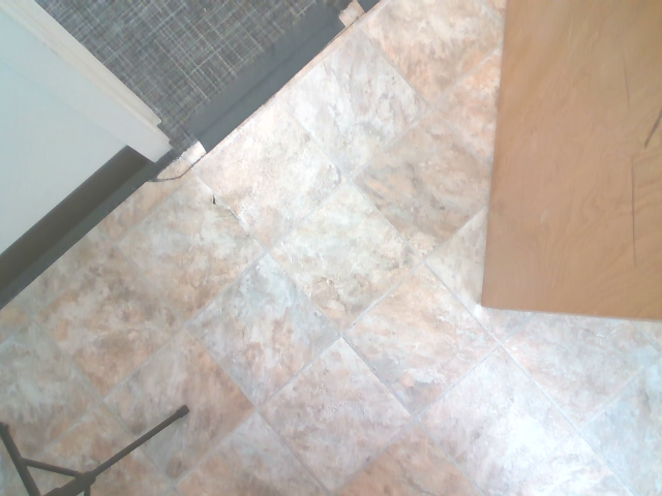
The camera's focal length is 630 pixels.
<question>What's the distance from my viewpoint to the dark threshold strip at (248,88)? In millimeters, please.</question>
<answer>1173 millimetres</answer>
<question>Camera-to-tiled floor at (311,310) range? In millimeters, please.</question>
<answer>1122 millimetres</answer>
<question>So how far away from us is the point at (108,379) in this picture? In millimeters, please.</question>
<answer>1125 millimetres</answer>
